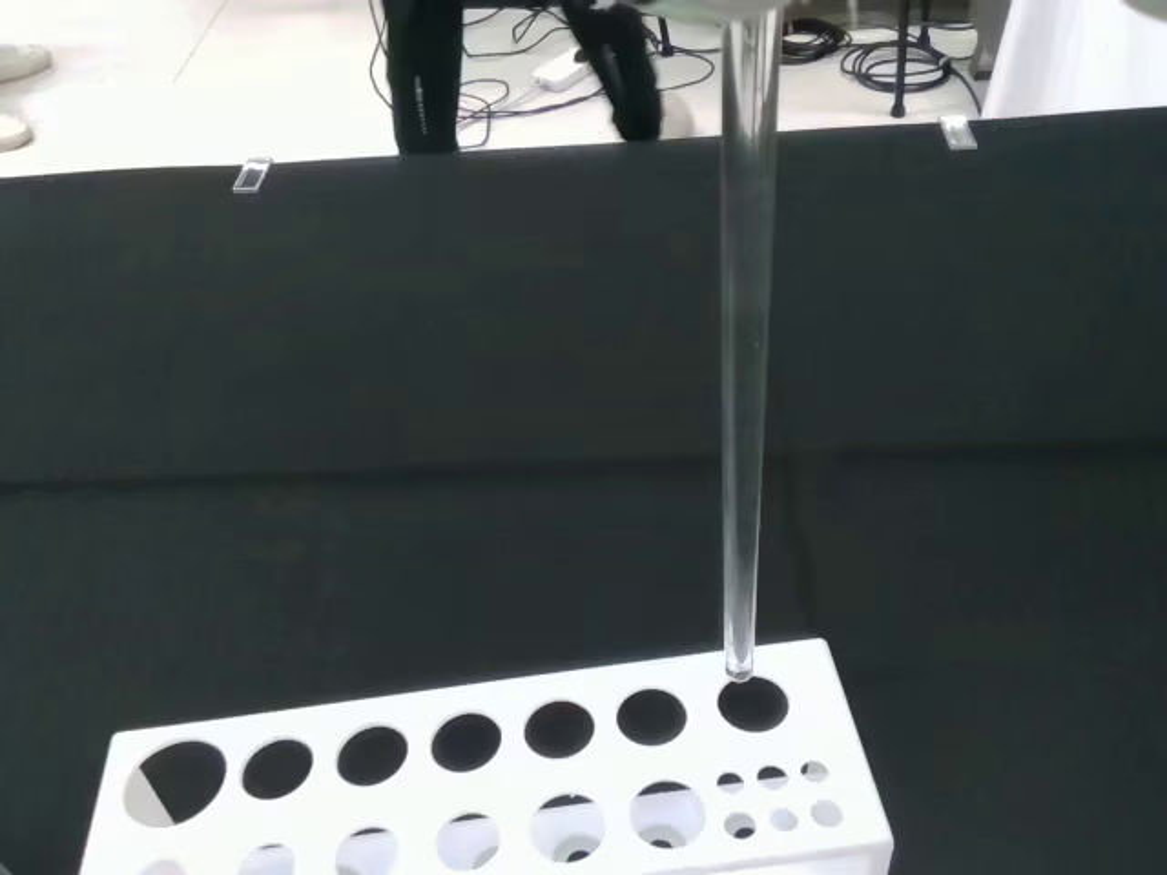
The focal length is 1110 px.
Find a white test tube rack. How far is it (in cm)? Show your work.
Position in the image: (473, 784)
Endpoints: (108, 756), (865, 756)
Apparent size = 865 - 108 = 757 px
Real size ≈ 23.5 cm
Distance = focal length · real size / apparent size = 1110 · 23.5 / 757 = 34.5 cm
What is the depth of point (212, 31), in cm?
318.0
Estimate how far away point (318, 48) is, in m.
3.053
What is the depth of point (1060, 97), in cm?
196.2
